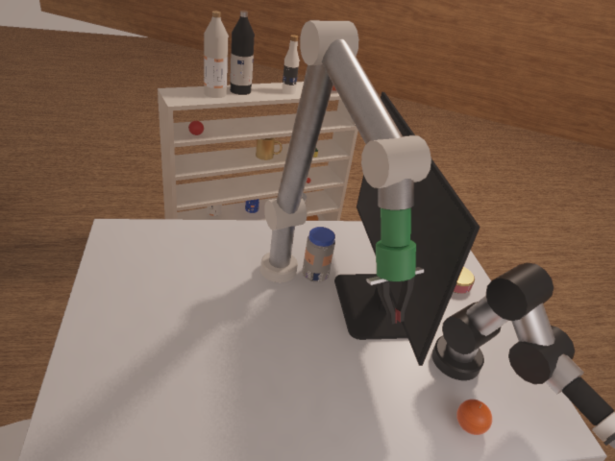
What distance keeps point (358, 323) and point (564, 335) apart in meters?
0.43

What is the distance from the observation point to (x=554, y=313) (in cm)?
233.8

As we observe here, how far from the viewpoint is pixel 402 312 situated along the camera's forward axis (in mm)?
830

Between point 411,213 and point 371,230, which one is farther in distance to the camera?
point 371,230

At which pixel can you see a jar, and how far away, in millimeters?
(318, 254), 1208 millimeters

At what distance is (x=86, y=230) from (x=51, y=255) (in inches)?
8.77

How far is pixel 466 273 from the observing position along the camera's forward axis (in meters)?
1.32

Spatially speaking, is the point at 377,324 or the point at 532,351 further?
the point at 377,324

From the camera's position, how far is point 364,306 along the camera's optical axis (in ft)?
3.96

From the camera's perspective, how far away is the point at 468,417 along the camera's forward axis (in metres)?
0.94

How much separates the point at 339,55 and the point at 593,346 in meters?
2.02

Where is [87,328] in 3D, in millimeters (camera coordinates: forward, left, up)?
(1058, 476, -214)

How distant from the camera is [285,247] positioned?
1.21 metres

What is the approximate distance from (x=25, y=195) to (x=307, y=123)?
2185 mm

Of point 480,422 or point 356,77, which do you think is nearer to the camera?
point 356,77

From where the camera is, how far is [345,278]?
1.28 metres

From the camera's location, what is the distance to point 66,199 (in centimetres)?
258.3

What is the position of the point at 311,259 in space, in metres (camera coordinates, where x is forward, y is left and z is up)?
(1.226, -0.011, -0.074)
